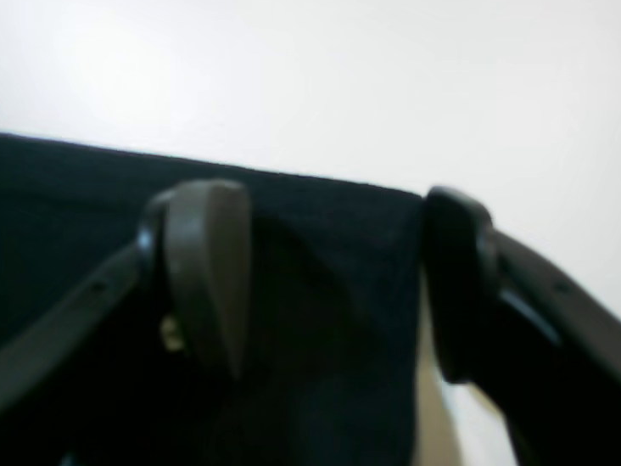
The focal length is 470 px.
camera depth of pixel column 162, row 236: 82 millimetres.
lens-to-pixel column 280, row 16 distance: 125 millimetres.
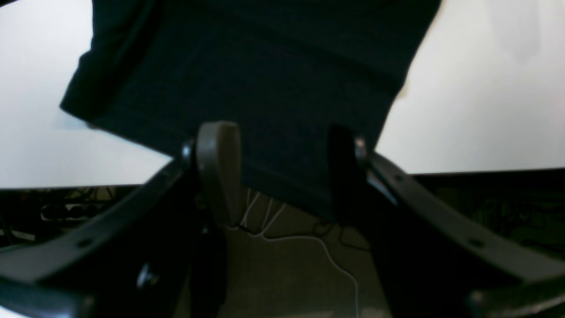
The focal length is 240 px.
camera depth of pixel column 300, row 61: 173 millimetres.
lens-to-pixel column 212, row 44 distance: 167 millimetres.
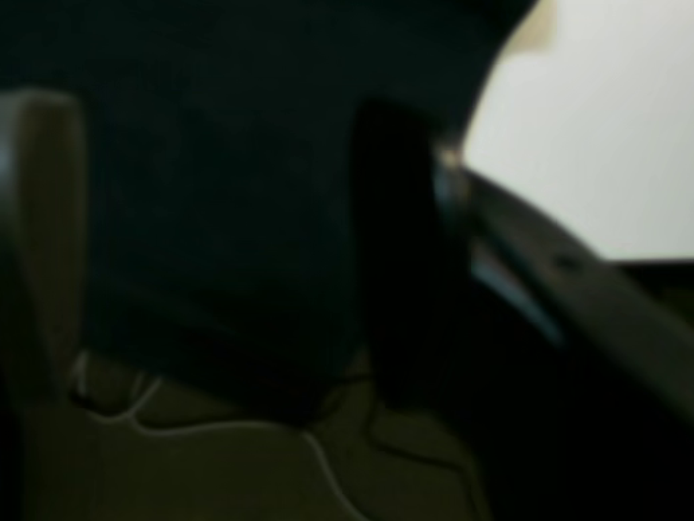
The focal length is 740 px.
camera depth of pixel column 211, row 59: 154 millimetres.
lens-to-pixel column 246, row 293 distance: 154 millimetres.
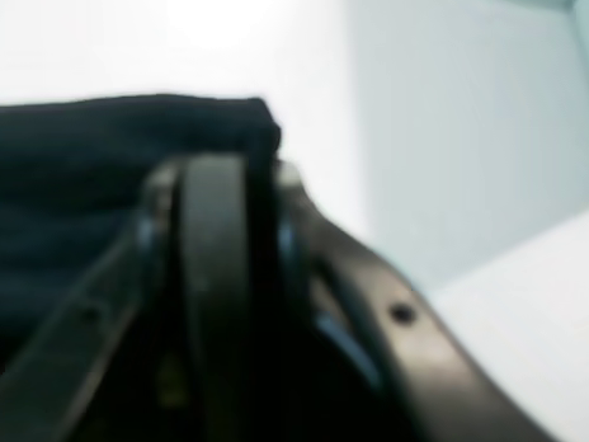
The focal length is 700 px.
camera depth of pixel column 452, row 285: 273 millimetres.
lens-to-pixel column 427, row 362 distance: 75 millimetres.
